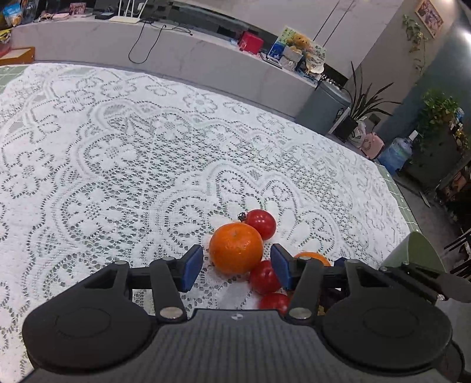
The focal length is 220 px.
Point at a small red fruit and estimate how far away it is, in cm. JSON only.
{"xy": [260, 220], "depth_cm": 20.4}
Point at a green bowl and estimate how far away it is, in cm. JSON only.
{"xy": [414, 249], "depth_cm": 24.2}
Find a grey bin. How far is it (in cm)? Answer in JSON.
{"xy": [318, 115], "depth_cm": 135.0}
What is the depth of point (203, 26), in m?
1.214
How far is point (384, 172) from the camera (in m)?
0.571
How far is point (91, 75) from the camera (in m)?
0.277
